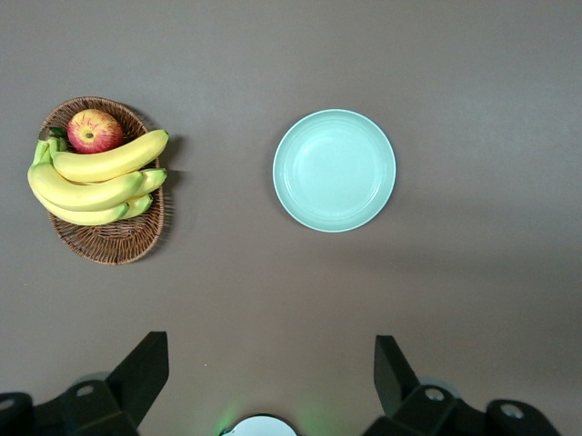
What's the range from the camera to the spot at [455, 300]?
0.643 metres.
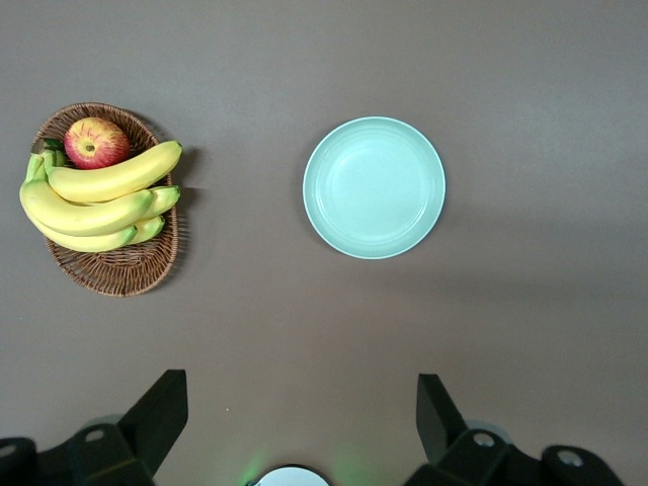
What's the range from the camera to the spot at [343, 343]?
0.637 metres.
